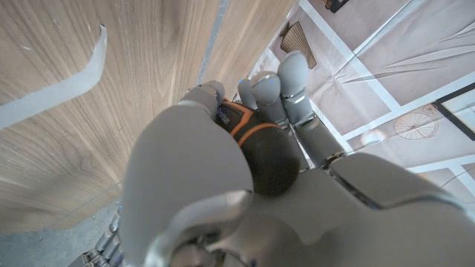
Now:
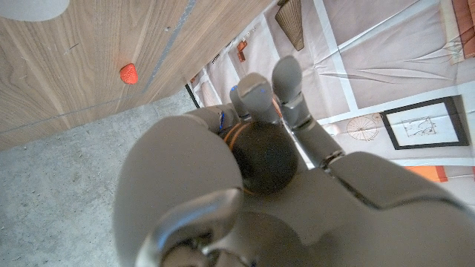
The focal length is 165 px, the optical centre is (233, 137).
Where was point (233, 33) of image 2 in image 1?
[245, 73]
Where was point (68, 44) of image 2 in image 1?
[117, 128]
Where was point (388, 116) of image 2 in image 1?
[444, 104]
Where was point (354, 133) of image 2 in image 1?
[406, 133]
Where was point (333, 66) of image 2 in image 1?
[354, 71]
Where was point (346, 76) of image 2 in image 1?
[372, 76]
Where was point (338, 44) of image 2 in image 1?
[352, 49]
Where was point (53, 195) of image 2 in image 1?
hidden
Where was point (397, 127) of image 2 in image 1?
[463, 113]
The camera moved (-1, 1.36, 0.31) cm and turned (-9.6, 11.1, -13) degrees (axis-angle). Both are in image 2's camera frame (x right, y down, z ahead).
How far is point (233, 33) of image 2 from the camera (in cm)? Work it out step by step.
Match in image 1: (245, 73)
Lens distortion: small, but non-square pixels can throw off triangulation
Depth by eye ≈ 55.7 cm
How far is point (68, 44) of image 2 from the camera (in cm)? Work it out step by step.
Match in image 1: (117, 128)
Lens distortion: small, but non-square pixels can throw off triangulation
Depth by eye ≈ 27.6 cm
